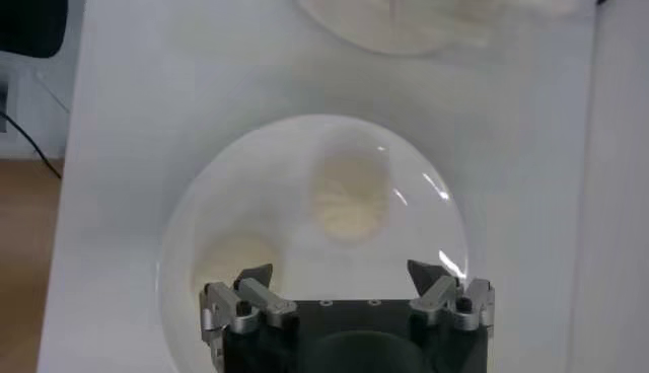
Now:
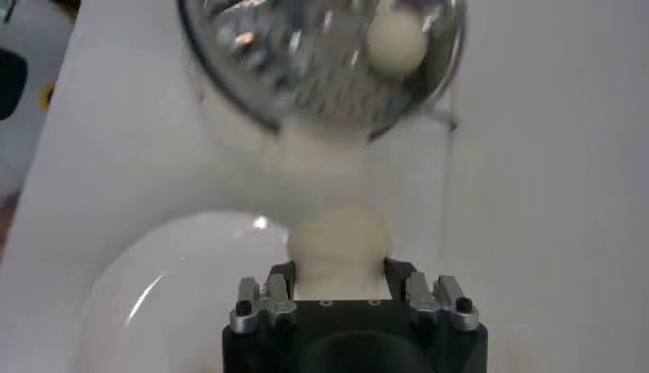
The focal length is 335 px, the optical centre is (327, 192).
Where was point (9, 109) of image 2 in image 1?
[56, 45]
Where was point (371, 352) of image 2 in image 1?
on the gripper
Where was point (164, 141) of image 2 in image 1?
[236, 27]
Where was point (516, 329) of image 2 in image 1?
out of view
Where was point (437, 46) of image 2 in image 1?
out of view
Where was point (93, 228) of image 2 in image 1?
[161, 144]
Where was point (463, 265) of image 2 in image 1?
[629, 184]
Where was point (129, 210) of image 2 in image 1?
[201, 120]
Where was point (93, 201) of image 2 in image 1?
[157, 109]
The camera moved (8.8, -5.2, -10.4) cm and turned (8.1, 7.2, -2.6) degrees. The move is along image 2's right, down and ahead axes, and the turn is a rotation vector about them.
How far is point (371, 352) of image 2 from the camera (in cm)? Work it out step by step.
Match in image 1: it moves with the camera, so can't triangulate
Depth ~ 13.0 cm
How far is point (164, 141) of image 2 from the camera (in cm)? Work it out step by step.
Match in image 1: (236, 27)
Lens distortion: small
Corrected for the turn = (236, 27) rotated by (-8.1, -7.2, 2.6) degrees = (202, 72)
Shift in y = 72 - 141 = -69 px
Pixels from centre = 72 - 192 = -120 px
Depth = (focal length * move down - pixels from centre * move ahead) / shift = (335 * (-5.2) - (-120) * (-10.4)) / (-69) = (-1742 - 1248) / (-69) = -2990 / (-69) = 43.3 cm
